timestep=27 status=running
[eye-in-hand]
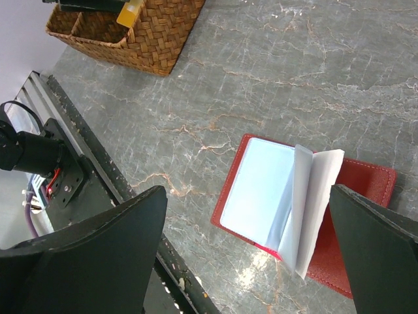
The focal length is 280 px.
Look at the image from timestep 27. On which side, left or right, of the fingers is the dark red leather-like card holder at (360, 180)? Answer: right
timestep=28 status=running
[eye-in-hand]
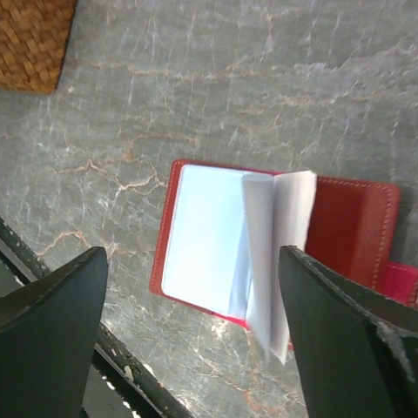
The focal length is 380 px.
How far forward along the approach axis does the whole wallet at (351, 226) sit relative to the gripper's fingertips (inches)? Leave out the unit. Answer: 1.6
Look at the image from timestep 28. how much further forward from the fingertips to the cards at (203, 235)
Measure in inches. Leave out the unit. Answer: 2.8
